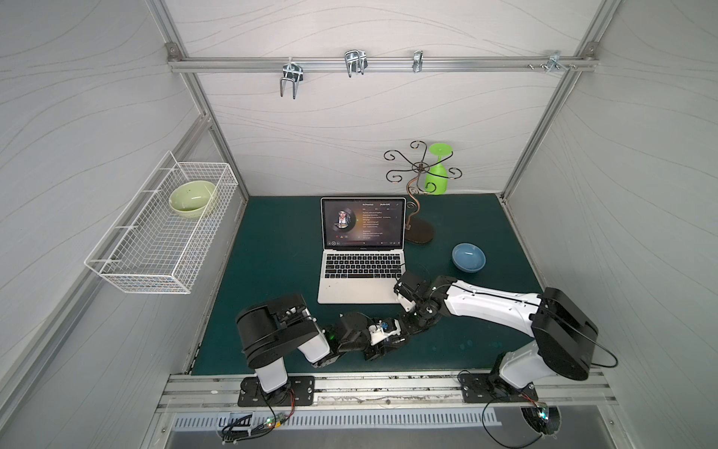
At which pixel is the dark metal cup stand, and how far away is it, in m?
(420, 231), 1.099 m
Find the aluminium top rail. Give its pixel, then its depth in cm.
(175, 63), 78.0 cm
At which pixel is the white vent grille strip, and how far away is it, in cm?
(227, 420), 71.5 cm
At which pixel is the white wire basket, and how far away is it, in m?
(161, 240), 0.696 m
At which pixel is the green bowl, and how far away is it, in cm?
(189, 199), 74.6 cm
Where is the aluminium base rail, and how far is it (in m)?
(370, 390), 0.764 m
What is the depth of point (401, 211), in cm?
98.8
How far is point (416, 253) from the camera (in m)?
1.040
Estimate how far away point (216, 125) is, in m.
0.978
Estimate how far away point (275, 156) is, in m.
1.112
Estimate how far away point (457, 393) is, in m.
0.758
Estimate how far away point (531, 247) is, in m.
1.119
